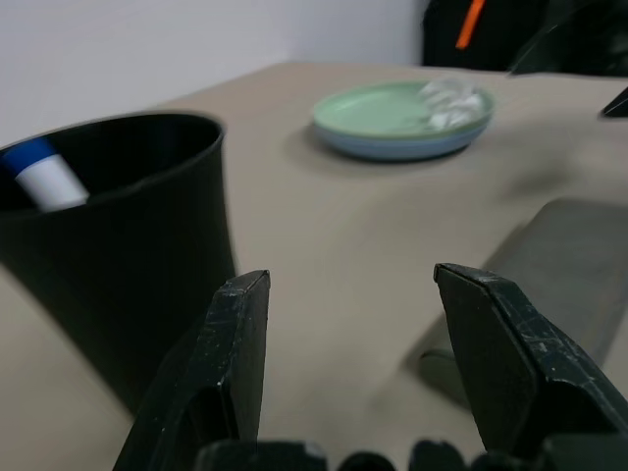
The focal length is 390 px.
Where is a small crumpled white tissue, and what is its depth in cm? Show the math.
Position in the image: (450, 98)
Edge pixels: (428, 109), (481, 94)
Size in pixels = √((481 - 428)² + (109 - 94)²) = 55 px
Physical size ≈ 5.7 cm
Depth = focal length · physical size / size in pixels = 390 · 5.7 / 55 = 40.4 cm
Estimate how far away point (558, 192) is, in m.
0.285
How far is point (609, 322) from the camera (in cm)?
17.0
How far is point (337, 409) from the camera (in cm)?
16.6
